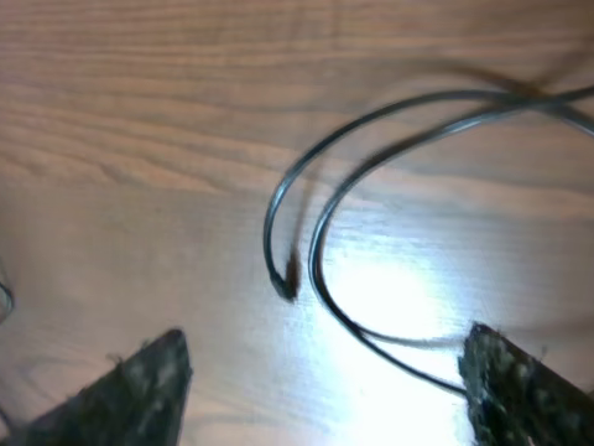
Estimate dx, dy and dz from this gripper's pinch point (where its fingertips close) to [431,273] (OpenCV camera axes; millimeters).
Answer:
(71, -6, 129)

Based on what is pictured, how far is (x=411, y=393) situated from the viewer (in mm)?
254

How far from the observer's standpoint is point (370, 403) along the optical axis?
0.269 m

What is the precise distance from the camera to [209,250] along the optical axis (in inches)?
11.23

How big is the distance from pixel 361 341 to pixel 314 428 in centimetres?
9.1

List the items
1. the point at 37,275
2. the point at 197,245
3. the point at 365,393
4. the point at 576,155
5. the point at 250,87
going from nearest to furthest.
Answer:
the point at 576,155 < the point at 250,87 < the point at 365,393 < the point at 197,245 < the point at 37,275

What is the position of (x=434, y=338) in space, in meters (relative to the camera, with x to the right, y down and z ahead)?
(0.083, 0.069, 0.235)

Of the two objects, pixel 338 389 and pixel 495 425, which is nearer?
pixel 495 425

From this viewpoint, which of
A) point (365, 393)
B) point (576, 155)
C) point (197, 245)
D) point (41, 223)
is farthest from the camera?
point (41, 223)

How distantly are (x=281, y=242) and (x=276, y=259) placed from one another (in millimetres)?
13

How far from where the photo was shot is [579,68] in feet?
0.550

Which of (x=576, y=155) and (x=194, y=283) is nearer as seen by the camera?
(x=576, y=155)

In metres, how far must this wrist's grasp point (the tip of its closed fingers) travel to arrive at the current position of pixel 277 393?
0.226

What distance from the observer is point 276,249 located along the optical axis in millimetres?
262

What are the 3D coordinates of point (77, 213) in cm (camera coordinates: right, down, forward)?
(-17.5, -0.7, 32.9)

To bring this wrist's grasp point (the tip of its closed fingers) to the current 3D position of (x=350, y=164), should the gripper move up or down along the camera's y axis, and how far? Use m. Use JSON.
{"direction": "up", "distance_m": 0.067}

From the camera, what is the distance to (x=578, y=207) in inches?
7.24

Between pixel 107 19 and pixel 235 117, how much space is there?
0.109m

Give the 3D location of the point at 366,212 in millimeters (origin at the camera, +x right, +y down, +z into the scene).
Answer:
(40, -6, 229)

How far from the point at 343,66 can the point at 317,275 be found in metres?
0.125

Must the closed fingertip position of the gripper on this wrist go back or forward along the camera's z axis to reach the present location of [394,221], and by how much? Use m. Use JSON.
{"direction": "forward", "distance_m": 0.129}

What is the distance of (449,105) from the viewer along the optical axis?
19.4 centimetres

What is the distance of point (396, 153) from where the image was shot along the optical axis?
0.695 feet

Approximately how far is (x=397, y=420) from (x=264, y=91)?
228 mm

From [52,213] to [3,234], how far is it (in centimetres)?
7.8

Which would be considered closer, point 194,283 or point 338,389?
point 338,389

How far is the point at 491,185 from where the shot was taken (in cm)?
19.7
